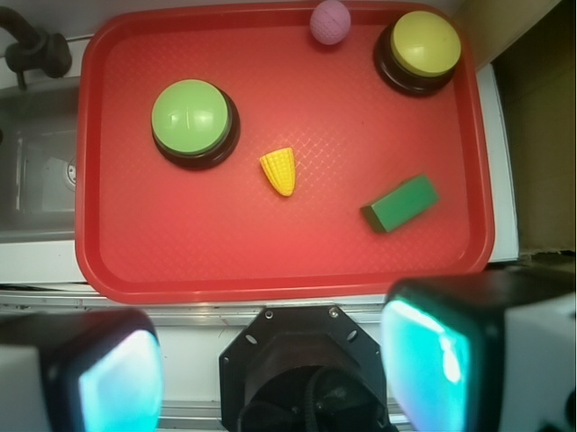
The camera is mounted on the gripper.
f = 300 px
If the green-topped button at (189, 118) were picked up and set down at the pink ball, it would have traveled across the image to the right.
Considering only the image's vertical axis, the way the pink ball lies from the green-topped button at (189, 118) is up.
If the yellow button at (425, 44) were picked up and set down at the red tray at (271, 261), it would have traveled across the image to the left.
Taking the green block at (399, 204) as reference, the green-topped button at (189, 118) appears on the left side in the photo.
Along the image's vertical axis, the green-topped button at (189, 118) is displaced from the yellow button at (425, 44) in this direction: down.
